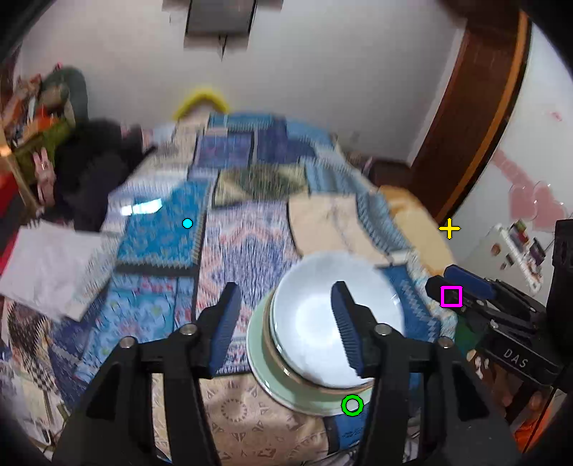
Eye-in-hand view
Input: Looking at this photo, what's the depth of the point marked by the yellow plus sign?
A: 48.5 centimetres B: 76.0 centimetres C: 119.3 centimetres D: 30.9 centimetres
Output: C: 119.3 centimetres
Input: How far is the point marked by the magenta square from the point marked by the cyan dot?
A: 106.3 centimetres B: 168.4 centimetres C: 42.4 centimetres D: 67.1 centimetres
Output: C: 42.4 centimetres
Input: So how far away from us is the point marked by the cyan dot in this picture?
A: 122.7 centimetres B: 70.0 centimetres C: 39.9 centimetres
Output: C: 39.9 centimetres
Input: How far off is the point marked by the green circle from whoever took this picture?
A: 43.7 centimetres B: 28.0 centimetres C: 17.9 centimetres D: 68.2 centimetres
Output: C: 17.9 centimetres
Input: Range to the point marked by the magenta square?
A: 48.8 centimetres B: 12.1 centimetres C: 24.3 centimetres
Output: B: 12.1 centimetres
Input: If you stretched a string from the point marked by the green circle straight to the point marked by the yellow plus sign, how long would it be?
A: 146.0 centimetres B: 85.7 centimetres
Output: A: 146.0 centimetres
